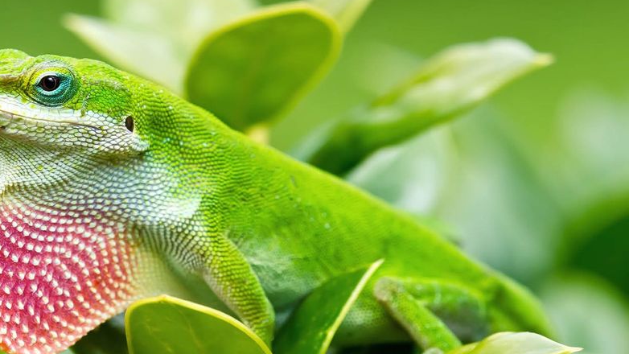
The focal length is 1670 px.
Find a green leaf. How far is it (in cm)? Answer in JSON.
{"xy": [425, 100], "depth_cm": 16.8}
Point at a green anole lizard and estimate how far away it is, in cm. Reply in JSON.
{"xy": [182, 218], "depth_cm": 15.6}
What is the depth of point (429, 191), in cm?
18.3
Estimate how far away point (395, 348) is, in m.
0.17
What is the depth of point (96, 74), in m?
0.16
